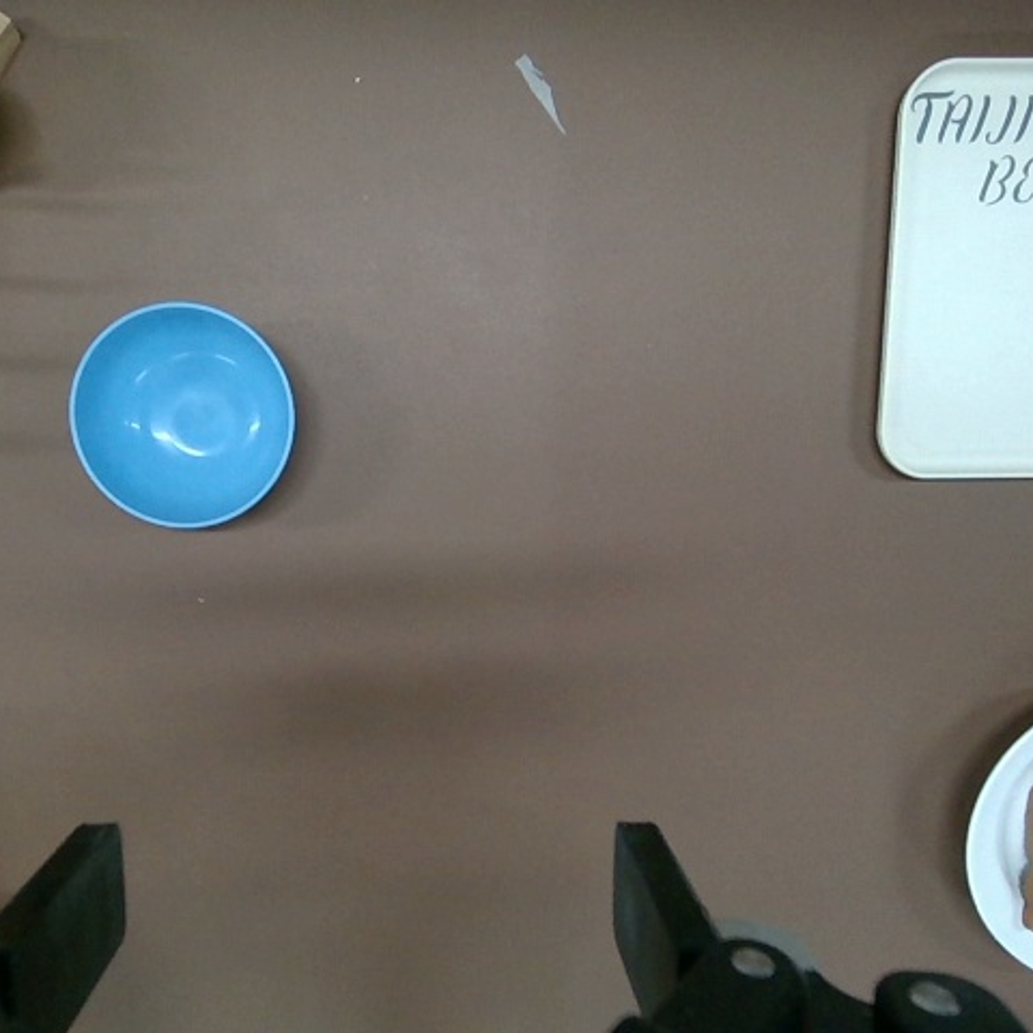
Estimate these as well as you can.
> Find the true width of the blue bowl located at <181, 403>. Reply in plain English.
roughly 13.6 cm
